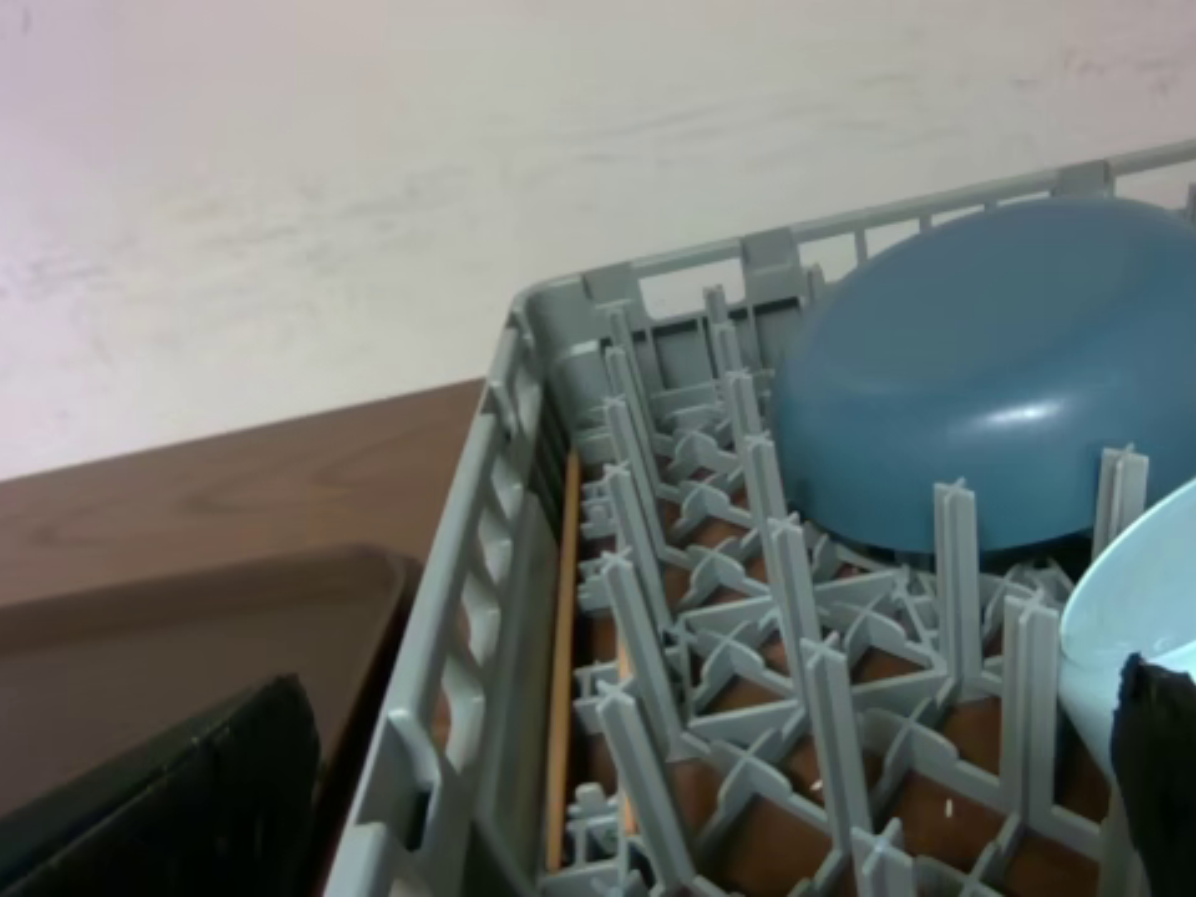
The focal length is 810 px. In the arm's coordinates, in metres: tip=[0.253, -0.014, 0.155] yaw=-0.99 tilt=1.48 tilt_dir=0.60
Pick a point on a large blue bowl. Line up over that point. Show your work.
Large blue bowl: pixel (1045, 337)
Spot straight below the gripper: below the picture
Gap right in the picture ≈ 0.109 m
Gap up in the picture ≈ 0.193 m
Picture right, in the arm's axes = (cos(yaw), sin(yaw)) = (cos(-0.99), sin(-0.99)) = (0.549, -0.836)
Picture up, in the arm's axes = (-sin(yaw), cos(yaw)) = (0.836, 0.549)
Move = gap right × picture right + gap up × picture up = 0.109 × (0.549, -0.836) + 0.193 × (0.836, 0.549) = (0.221, 0.015) m
New position = tip + move = (0.253, -0.014) + (0.221, 0.015) = (0.474, 0.001) m
Distance to move = √(0.221² + 0.015²) = 0.222 m
Lined up before moving (within 0.02 m)? 0.222 ≥ 0.02, so no
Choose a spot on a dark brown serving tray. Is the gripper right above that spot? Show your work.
Dark brown serving tray: pixel (48, 681)
Spot straight below the gripper: below the picture
Gap right in the picture ≈ -0.362 m
Gap up in the picture ≈ 0.219 m
Picture right, in the arm's axes = (cos(yaw), sin(yaw)) = (cos(-0.99), sin(-0.99)) = (0.549, -0.836)
Picture up, in the arm's axes = (-sin(yaw), cos(yaw)) = (0.836, 0.549)
Move = gap right × picture right + gap up × picture up = -0.362 × (0.549, -0.836) + 0.219 × (0.836, 0.549) = (-0.016, 0.423) m
New position = tip + move = (0.253, -0.014) + (-0.016, 0.423) = (0.237, 0.409) m
Distance to move = √((-0.016)² + 0.423²) = 0.423 m
Lined up (within 0.02 m)? 0.423 ≥ 0.02, so no
